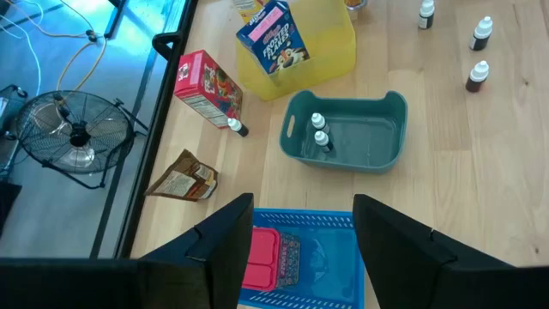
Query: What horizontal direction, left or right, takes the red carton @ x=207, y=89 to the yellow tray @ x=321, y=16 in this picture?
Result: right
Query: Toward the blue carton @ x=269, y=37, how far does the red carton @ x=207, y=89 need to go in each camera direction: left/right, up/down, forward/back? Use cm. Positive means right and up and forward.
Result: (9.4, 6.6, -2.8)
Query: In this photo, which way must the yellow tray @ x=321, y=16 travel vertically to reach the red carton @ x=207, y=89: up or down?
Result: down
